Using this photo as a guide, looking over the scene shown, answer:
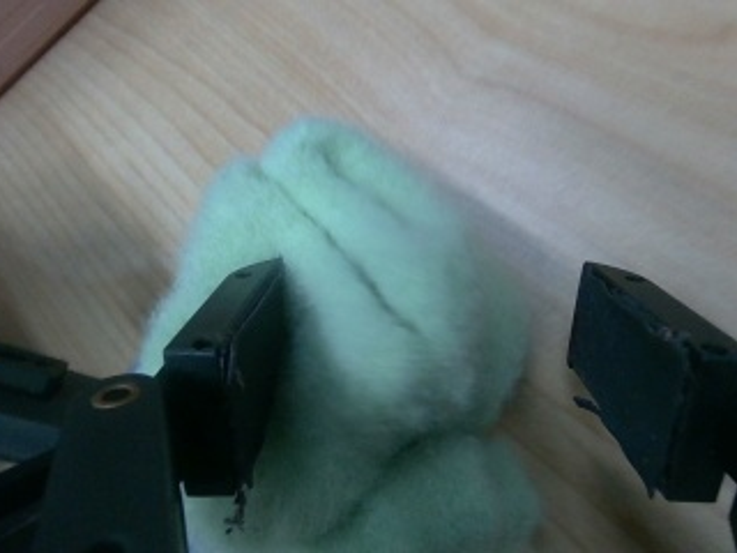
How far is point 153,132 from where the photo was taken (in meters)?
0.175

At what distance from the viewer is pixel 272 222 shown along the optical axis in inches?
3.54

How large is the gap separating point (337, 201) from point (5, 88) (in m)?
0.197

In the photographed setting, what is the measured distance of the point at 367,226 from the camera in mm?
86

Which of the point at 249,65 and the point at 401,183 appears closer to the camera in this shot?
the point at 401,183

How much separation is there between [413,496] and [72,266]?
0.140 meters

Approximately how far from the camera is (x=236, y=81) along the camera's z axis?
17.1 centimetres

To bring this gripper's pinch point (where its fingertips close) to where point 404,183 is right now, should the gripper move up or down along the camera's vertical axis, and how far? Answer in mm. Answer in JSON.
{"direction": "up", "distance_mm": 24}

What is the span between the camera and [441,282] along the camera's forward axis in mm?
83

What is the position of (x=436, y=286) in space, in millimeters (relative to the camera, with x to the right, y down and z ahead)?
(11, 2, 82)

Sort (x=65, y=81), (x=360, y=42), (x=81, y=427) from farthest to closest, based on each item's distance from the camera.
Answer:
(x=65, y=81) → (x=360, y=42) → (x=81, y=427)

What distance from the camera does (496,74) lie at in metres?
0.141

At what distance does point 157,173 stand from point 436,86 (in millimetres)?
95

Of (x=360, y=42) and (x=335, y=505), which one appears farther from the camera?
(x=360, y=42)

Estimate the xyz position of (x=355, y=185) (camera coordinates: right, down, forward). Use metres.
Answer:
(-0.002, -0.017, 0.092)

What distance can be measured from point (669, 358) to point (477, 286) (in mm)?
32

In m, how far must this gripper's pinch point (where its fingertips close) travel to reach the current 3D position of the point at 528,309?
0.026

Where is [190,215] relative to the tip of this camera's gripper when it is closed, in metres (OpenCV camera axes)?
(-0.067, -0.025, 0.045)

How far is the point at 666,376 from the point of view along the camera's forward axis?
0.220ft

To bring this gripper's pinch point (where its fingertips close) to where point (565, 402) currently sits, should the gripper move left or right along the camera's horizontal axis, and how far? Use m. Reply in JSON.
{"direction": "right", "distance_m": 0.031}

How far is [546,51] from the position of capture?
13.8 centimetres

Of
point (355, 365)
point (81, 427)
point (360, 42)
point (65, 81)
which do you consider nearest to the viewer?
point (81, 427)

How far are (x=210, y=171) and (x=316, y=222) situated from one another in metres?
0.085

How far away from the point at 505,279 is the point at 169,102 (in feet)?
0.439

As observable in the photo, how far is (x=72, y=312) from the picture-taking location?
0.159 m

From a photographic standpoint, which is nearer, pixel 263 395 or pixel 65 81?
pixel 263 395

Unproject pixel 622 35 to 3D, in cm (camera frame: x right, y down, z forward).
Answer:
(6.9, -6.5, 13.3)
